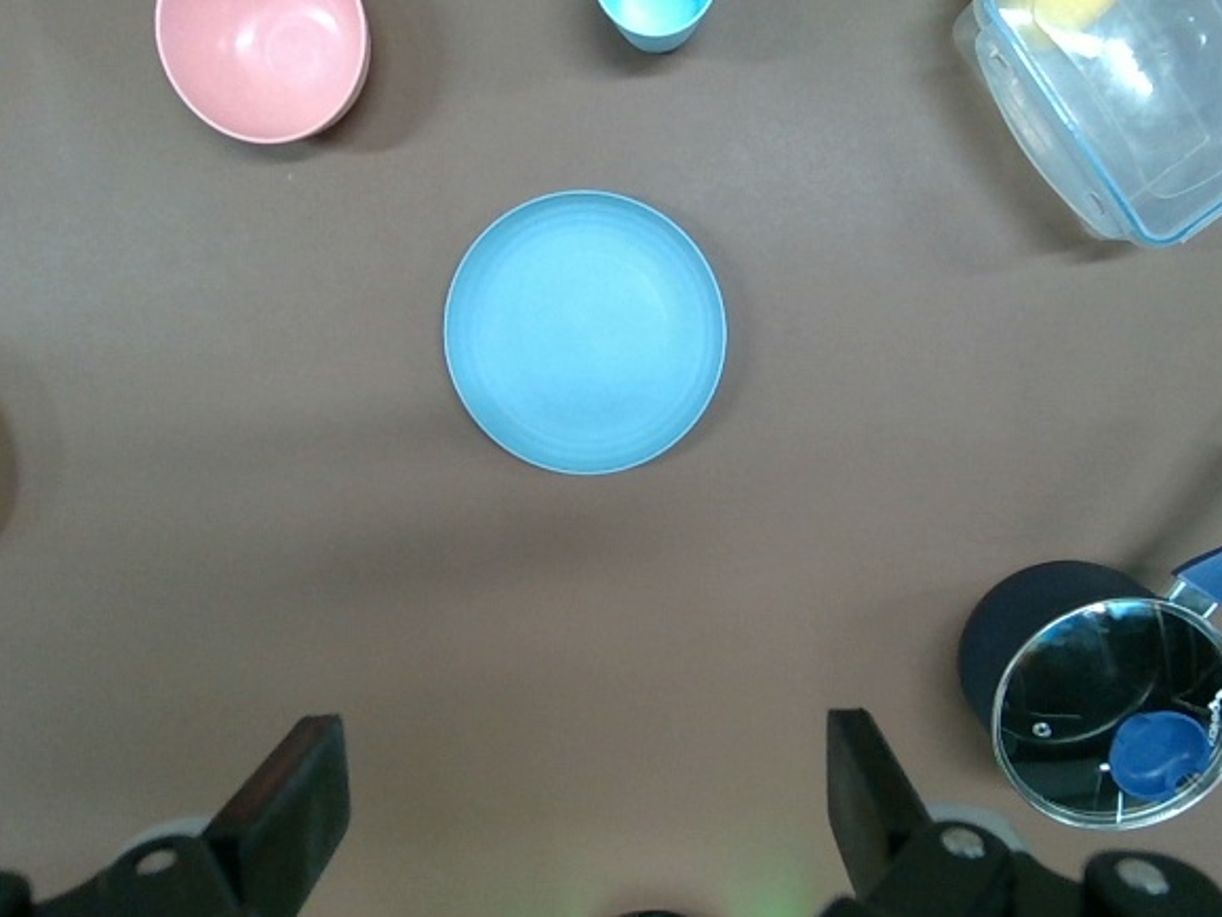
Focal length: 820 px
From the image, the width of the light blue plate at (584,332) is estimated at 20.3 centimetres.
